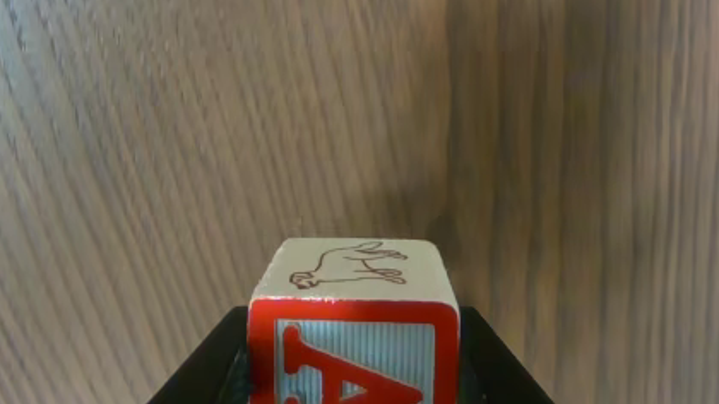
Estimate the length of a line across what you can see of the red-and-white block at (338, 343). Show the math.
Actual size ≈ 2.9 cm
Edges: (249, 343), (457, 343)
Apparent size = 457 − 249 = 208 px
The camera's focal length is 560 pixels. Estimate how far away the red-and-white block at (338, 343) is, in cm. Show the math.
Depth = focal length × actual size ÷ apparent size = 560 × 2.9 ÷ 208 = 7.8 cm
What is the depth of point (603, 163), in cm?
17.1
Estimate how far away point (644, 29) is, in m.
0.161
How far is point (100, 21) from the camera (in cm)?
12.4
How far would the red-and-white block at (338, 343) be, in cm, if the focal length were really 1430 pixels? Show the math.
Depth = focal length × actual size ÷ apparent size = 1430 × 2.9 ÷ 208 = 19.9 cm
